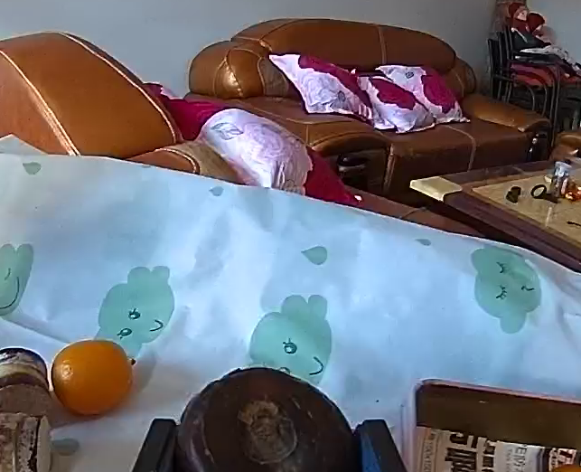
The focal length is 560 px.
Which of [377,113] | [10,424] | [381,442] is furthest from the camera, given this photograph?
[377,113]

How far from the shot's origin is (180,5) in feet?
8.116

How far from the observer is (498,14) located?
4097 mm

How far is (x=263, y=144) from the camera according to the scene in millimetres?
1368

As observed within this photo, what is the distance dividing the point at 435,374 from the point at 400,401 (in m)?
0.025

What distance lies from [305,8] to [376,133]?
3.677 feet

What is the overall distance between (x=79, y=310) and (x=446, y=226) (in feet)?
4.412

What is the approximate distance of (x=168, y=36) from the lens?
2492mm

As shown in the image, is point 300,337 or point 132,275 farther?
point 132,275

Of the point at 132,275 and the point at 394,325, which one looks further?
the point at 132,275

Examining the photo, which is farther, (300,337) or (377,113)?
(377,113)

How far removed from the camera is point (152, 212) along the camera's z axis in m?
0.344

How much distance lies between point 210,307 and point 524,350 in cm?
17.6

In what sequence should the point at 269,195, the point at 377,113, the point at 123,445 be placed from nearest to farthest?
the point at 123,445 < the point at 269,195 < the point at 377,113

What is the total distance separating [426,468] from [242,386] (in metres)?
0.156

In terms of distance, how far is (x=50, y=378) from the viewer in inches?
10.33

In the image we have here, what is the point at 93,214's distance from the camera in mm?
342

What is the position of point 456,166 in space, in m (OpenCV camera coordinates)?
(0.828, -0.354, 2.677)

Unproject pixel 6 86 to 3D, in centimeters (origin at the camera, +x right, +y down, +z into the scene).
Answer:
(-68.5, -38.2, 120.1)

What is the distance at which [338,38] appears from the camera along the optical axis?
2.871 meters

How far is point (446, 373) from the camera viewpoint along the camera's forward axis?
281 mm

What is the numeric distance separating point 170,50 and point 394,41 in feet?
4.501

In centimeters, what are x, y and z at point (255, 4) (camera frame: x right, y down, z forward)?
(-17.3, -122.3, 273.9)
